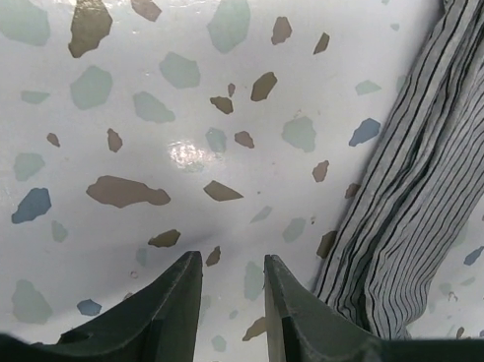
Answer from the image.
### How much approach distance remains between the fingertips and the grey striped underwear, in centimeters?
4.5 centimeters

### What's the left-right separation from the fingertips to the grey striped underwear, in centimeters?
8.6 centimeters to the right

